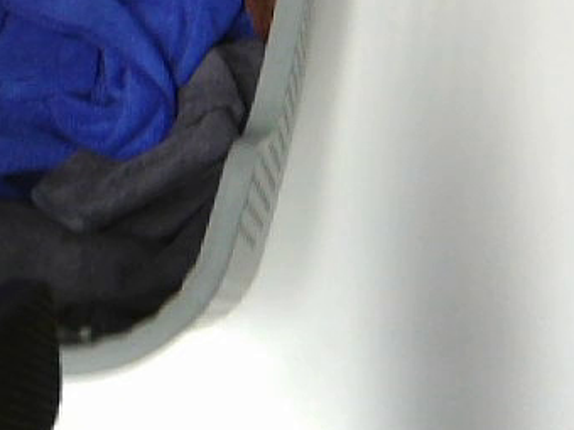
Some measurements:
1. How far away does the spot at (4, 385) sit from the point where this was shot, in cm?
roughly 10.8 cm
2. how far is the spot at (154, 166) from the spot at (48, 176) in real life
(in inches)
roughly 1.9 in
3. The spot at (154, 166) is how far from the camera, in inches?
roughly 14.9 in
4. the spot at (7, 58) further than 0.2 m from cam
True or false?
true
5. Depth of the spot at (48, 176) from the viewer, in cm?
roughly 38.8 cm
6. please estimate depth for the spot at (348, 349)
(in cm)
roughly 43.9 cm
